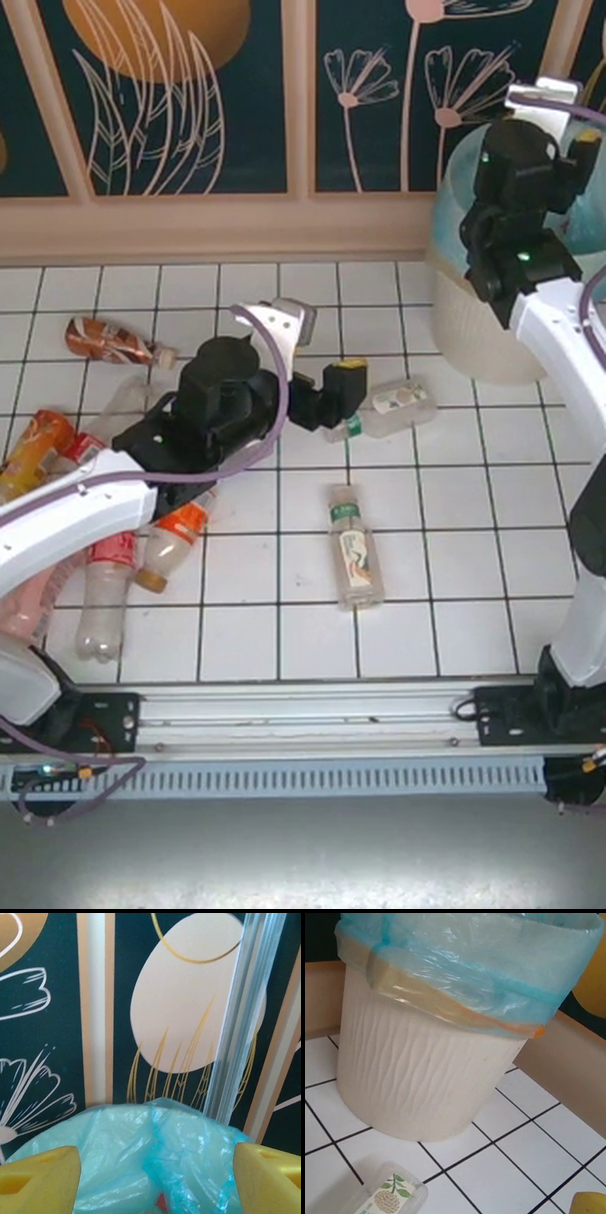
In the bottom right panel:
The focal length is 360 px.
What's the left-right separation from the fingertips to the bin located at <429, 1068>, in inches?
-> 0.7 inches to the right
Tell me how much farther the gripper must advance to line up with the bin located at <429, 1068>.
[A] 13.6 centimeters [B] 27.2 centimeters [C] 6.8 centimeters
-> [B]
